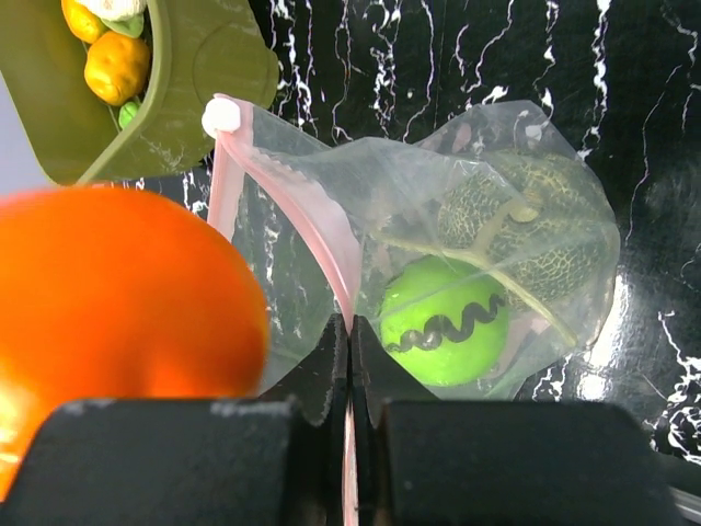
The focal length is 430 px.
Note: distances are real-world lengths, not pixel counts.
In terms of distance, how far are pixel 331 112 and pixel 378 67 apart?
0.069 metres

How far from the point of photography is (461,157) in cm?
38.2

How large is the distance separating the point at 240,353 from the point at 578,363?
0.355 metres

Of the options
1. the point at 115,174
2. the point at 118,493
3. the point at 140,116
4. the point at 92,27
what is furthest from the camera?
the point at 92,27

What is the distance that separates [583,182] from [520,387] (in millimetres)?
193

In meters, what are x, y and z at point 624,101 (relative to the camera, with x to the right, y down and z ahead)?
(0.205, -0.126, 0.321)

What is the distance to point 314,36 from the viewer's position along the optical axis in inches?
17.75

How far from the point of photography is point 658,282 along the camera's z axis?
0.334 m

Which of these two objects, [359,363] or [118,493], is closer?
[118,493]

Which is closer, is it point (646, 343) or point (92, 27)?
point (646, 343)

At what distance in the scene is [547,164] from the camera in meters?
0.350

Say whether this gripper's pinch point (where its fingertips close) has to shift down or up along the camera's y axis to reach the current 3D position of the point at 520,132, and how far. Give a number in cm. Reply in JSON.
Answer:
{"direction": "up", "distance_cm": 13.4}

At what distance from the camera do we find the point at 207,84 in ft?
1.310

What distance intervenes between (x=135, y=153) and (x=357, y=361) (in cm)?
41.6

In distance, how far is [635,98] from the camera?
0.318 m

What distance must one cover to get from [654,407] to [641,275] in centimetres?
11.3

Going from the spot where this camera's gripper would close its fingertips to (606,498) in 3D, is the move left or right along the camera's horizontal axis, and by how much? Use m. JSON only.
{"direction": "right", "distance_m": 0.019}

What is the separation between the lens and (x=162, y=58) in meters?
0.338

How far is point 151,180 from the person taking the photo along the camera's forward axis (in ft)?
2.136

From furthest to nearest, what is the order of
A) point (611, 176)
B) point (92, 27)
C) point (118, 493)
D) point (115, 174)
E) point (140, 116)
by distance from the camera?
point (92, 27) > point (115, 174) > point (140, 116) > point (611, 176) > point (118, 493)

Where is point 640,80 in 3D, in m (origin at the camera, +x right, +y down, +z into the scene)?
(0.211, -0.139, 0.314)

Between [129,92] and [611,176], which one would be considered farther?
[129,92]

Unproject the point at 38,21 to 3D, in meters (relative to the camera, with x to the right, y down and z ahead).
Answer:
(-0.395, -0.308, 0.532)

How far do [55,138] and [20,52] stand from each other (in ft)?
0.370

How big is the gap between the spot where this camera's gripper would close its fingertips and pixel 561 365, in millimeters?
310

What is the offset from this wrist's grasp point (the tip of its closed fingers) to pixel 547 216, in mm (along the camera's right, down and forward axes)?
(153, -60, 188)

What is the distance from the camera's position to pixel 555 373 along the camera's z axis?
1.279 feet
